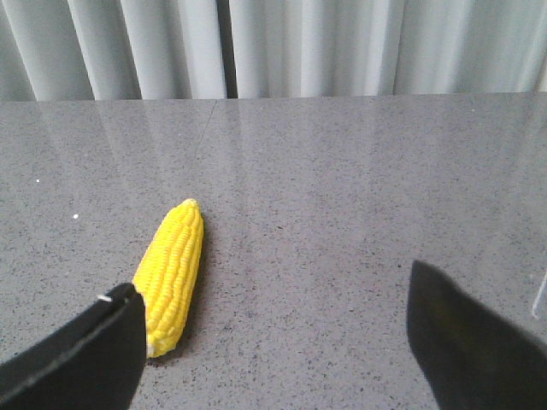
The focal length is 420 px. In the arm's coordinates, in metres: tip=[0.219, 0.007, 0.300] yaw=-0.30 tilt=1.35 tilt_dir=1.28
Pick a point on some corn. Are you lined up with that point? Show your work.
Corn: at (173, 272)
Going straight down, the gripper lands: below the image
Offset right in the image ≈ -0.094 m
Offset up in the image ≈ 0.167 m
Image right, in the arm's axes = (cos(yaw), sin(yaw)) = (cos(-0.30), sin(-0.30)) = (0.955, -0.296)
Image up, in the arm's axes = (-sin(yaw), cos(yaw)) = (0.296, 0.955)
Move = offset right × image right + offset up × image up = -0.094 × (0.955, -0.296) + 0.167 × (0.296, 0.955) = (-0.040, 0.187) m
Target = tip + move = (0.219, 0.007) + (-0.040, 0.187) = (0.179, 0.194) m
Length of the move = √((-0.040)² + 0.187²) = 0.191 m
Lined up (within 0.02 m)? 0.191 ≥ 0.02, so no
